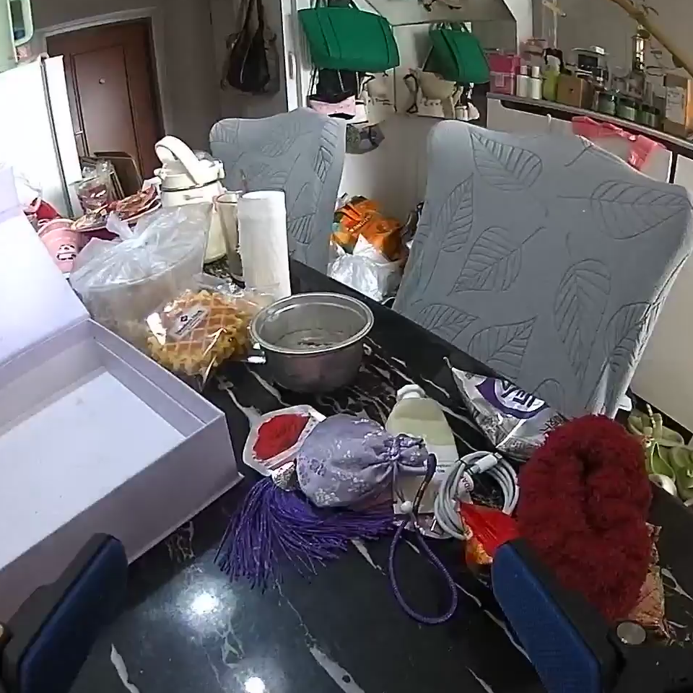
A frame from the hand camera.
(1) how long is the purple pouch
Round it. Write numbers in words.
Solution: Eight centimetres
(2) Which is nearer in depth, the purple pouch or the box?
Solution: The purple pouch
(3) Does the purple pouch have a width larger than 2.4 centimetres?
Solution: Yes
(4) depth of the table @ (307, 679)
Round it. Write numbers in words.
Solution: Nineteen centimetres
